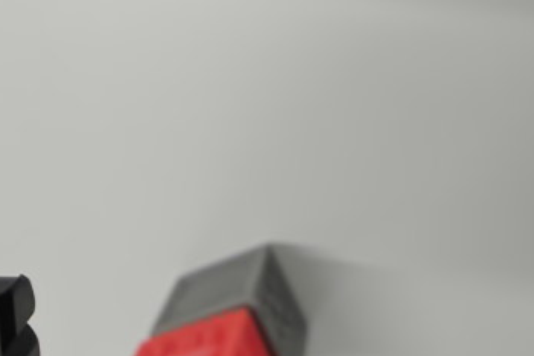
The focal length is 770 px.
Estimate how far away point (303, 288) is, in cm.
41.0
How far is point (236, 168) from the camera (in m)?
0.393
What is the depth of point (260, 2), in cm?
37.1
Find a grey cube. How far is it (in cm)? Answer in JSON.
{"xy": [250, 279], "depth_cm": 37.2}
